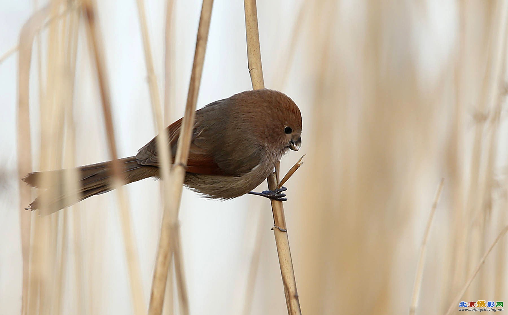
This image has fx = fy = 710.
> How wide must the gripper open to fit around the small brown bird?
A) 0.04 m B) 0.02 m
A
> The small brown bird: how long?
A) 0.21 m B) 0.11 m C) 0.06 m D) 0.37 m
B
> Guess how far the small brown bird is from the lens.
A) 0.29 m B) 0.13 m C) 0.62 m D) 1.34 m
A
